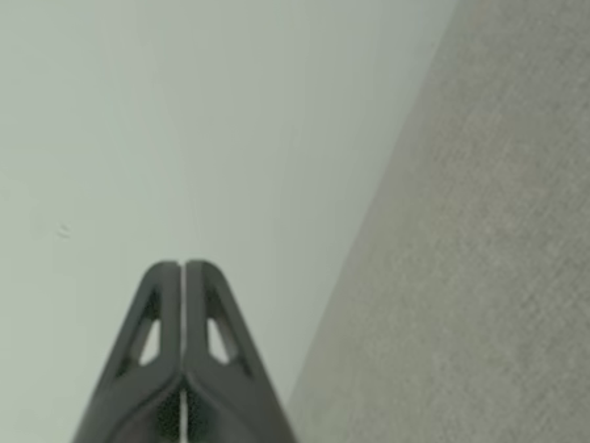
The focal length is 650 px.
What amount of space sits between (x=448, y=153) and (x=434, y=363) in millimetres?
107

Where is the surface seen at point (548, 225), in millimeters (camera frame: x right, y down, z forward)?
(91, 2, 255)

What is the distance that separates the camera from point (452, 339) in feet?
0.997

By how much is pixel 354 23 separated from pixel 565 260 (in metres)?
0.397

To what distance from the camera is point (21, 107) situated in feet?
1.953

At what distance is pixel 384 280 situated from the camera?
0.396m

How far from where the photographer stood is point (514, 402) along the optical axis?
0.827 feet

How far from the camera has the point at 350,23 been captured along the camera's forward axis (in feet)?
1.926

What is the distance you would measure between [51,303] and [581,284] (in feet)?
2.090

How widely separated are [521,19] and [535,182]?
8.3 cm

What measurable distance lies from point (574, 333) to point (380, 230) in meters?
0.194

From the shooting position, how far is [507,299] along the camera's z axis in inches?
10.58

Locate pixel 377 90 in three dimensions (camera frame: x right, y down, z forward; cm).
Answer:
(7.4, -12.2, 62.5)

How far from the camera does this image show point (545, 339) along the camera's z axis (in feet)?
0.794

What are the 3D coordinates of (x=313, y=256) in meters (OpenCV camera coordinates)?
(0.018, 0.039, 0.728)

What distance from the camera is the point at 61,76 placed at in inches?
22.97

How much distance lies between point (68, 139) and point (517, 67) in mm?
453

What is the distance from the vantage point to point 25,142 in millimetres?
616
